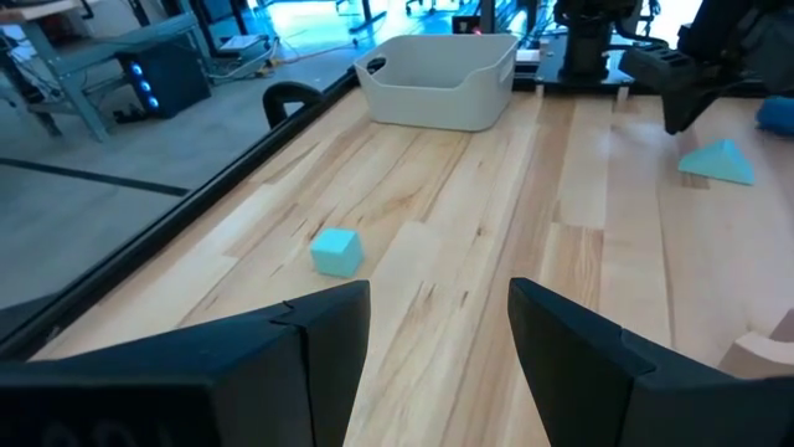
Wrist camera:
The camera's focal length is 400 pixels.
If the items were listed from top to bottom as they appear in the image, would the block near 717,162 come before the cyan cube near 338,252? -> yes
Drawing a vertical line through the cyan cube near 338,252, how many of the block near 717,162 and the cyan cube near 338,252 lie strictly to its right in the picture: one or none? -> one
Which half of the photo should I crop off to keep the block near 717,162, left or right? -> left
